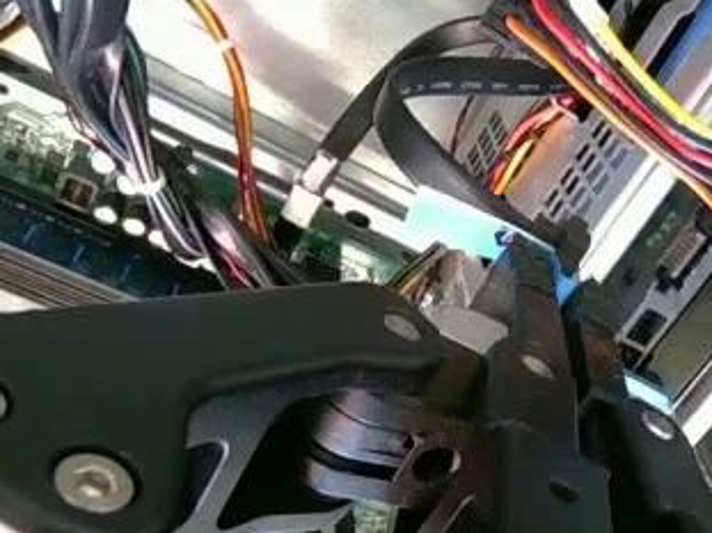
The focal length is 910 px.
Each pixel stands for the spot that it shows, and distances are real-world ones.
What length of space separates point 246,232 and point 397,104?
93 millimetres

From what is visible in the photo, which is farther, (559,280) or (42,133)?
(42,133)

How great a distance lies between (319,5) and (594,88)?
15.7cm

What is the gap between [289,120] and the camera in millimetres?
318

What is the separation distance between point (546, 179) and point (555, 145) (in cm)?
1.0

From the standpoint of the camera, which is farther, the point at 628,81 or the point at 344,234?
the point at 344,234

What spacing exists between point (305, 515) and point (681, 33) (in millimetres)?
143

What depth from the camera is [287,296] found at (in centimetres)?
10.9

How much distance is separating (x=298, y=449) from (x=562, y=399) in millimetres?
33

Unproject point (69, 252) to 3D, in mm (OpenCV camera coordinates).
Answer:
(-88, -3, 299)

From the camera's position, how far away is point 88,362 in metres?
0.09

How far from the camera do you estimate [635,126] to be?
161mm

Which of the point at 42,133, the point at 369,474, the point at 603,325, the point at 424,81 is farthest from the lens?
the point at 42,133

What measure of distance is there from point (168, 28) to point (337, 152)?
81 mm

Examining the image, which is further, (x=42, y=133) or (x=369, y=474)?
(x=42, y=133)

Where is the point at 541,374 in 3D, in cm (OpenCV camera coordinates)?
(2.4, 1.4, 11.6)

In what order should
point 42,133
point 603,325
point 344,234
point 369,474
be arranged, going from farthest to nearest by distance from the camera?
point 344,234 → point 42,133 → point 603,325 → point 369,474

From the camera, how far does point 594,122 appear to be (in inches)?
8.42

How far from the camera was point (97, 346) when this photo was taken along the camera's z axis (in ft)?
0.29

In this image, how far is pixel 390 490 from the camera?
0.11 m

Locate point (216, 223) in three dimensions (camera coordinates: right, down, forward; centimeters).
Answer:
(-3.7, -1.1, 25.6)

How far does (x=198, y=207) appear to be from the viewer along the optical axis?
255 millimetres

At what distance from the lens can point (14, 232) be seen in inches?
11.60
